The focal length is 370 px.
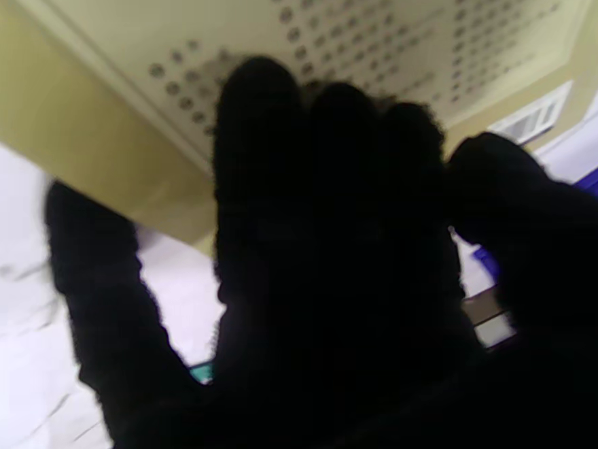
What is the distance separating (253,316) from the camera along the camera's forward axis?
0.236 feet

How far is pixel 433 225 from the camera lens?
0.276 feet

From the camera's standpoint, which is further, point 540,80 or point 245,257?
point 540,80

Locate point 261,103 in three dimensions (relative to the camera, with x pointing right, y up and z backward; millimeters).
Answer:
(-8, 27, -82)

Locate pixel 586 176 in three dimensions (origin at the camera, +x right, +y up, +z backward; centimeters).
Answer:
(19.6, 3.3, -25.0)

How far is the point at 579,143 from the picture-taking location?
0.206 m

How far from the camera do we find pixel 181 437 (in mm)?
64

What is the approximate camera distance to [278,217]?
0.260 ft

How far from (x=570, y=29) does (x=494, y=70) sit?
1.21 inches

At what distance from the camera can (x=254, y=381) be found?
2.63 inches

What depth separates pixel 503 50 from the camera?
0.119 meters

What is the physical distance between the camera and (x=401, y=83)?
0.111 meters

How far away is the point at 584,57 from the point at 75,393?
0.264 metres

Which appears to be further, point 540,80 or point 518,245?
point 540,80

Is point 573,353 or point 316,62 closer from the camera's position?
point 573,353

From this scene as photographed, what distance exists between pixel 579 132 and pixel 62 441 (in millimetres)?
337

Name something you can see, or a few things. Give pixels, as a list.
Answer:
- tan cover [353,40]
